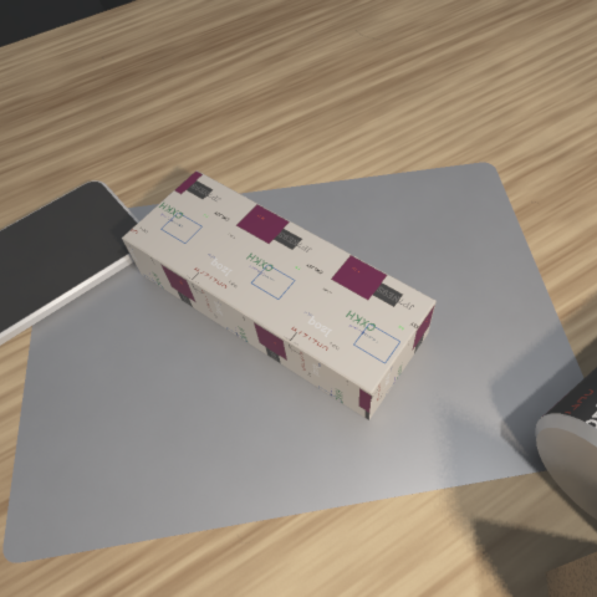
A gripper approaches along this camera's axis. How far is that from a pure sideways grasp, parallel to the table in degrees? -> Approximately 58°.
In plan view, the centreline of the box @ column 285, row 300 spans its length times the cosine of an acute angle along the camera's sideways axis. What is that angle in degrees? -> Approximately 36°.
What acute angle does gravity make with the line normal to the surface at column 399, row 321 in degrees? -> Approximately 0°.
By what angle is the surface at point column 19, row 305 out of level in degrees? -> Approximately 0°.
